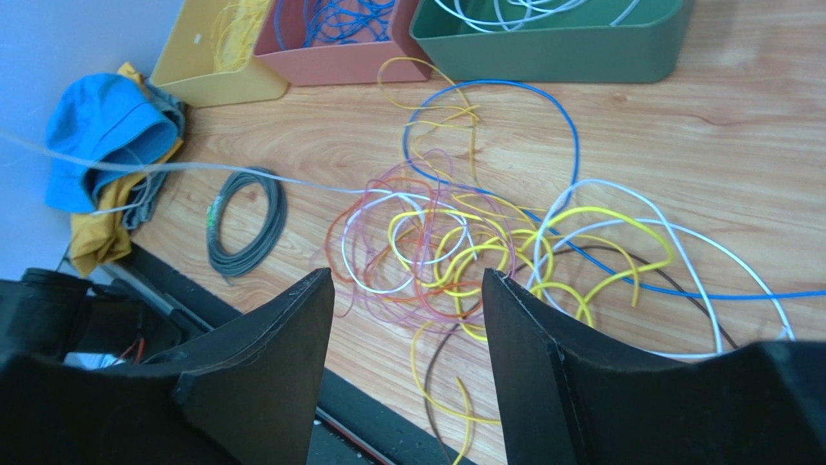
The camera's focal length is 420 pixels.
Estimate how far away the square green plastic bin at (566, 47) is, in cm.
27.6
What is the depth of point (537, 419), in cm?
8.3
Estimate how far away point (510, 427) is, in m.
0.10
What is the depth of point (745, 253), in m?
0.22
